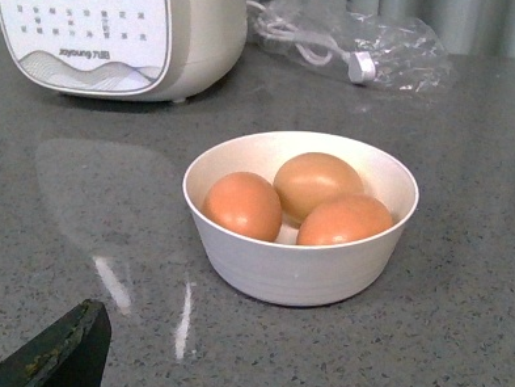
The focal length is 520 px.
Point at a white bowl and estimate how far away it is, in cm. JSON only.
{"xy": [282, 272], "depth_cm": 22.8}
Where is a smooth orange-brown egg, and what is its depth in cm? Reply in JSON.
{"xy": [313, 179], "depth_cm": 28.0}
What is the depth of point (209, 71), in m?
0.460
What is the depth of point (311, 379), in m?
0.214
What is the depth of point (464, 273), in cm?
27.5
